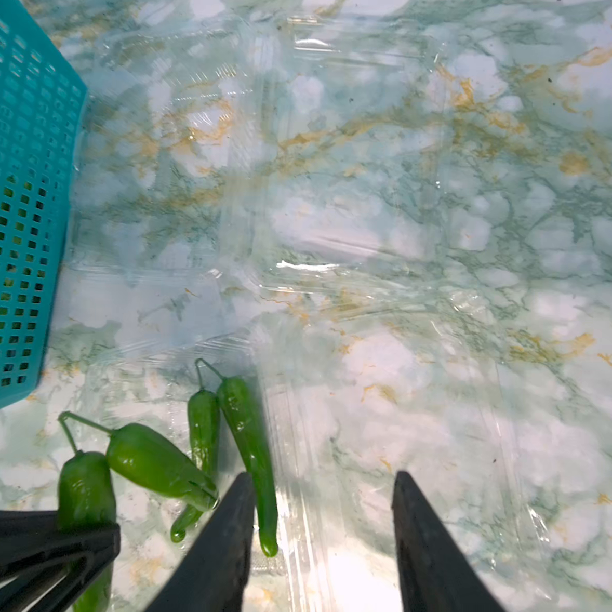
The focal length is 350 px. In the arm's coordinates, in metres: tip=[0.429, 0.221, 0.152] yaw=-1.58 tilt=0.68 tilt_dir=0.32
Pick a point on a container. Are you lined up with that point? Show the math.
Container: at (136, 387)
Where the gripper would land if lowered vertically: (364, 418)
Offset right in the picture ≈ -0.178 m
Offset up in the picture ≈ 0.013 m
Picture right, in the arm's axes = (cos(yaw), sin(yaw)) = (cos(-1.58), sin(-1.58)) = (-0.009, -1.000)
Picture up, in the arm's axes = (-sin(yaw), cos(yaw)) = (1.000, -0.009)
Move = offset right × picture right + offset up × picture up = -0.178 × (-0.009, -1.000) + 0.013 × (1.000, -0.009) = (0.015, 0.178) m
Goal = tip + move = (0.429, 0.221) + (0.015, 0.178) = (0.444, 0.399) m
Length of the move = √(0.015² + 0.178²) = 0.179 m
Lined up (within 0.02 m)? 0.179 ≥ 0.02, so no
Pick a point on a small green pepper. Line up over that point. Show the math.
Small green pepper: at (237, 402)
Where the gripper would land if lowered vertically: (364, 418)
Offset right in the picture ≈ -0.082 m
Offset up in the picture ≈ 0.008 m
Picture right, in the arm's axes = (cos(yaw), sin(yaw)) = (cos(-1.58), sin(-1.58)) = (-0.009, -1.000)
Picture up, in the arm's axes = (-sin(yaw), cos(yaw)) = (1.000, -0.009)
Move = offset right × picture right + offset up × picture up = -0.082 × (-0.009, -1.000) + 0.008 × (1.000, -0.009) = (0.009, 0.082) m
Goal = tip + move = (0.429, 0.221) + (0.009, 0.082) = (0.438, 0.303) m
Length of the move = √(0.009² + 0.082²) = 0.082 m
Lined up already (within 0.02 m)? 0.082 ≥ 0.02, so no
